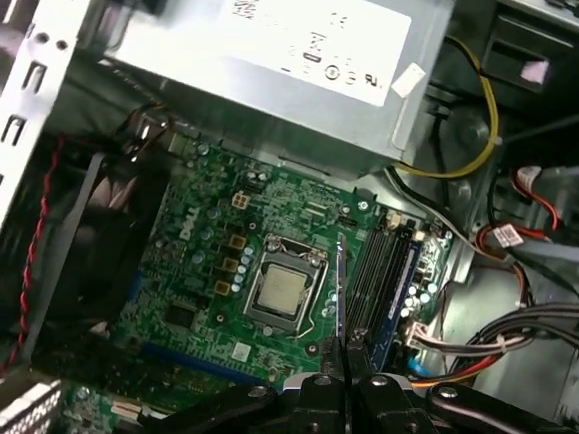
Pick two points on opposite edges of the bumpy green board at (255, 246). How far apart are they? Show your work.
Actual size ~ 16.0 cm
Edge pixels: (211, 362), (285, 169)
Apparent size = sqrt((285 - 211)**2 + (362 - 169)**2) = 207 px
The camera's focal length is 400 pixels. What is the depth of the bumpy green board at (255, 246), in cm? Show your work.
Depth = focal length * actual size / apparent size = 400 * 16.0 / 207 = 30.9 cm
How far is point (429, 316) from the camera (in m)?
0.314
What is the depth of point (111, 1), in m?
0.163
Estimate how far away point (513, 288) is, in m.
0.337
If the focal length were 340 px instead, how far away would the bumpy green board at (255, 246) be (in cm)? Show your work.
Depth = focal length * actual size / apparent size = 340 * 16.0 / 207 = 26.3 cm
